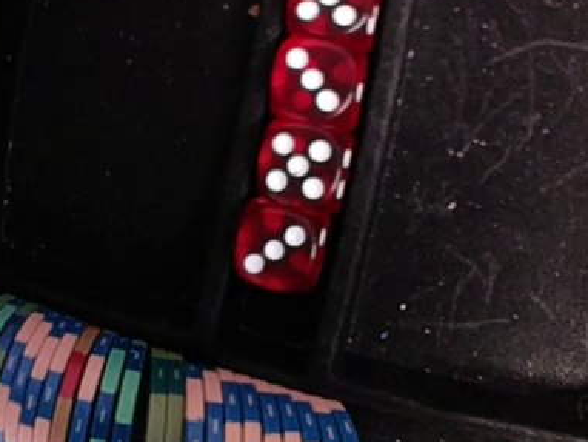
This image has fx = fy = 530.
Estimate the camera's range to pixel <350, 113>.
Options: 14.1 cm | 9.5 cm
9.5 cm

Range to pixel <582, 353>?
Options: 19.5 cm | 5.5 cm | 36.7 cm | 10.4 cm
10.4 cm

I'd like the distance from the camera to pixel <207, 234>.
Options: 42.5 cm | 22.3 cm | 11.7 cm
11.7 cm

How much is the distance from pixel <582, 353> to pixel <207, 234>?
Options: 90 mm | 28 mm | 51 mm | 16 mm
90 mm

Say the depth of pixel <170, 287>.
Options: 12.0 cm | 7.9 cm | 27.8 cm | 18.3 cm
12.0 cm

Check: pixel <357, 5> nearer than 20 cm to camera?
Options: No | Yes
Yes

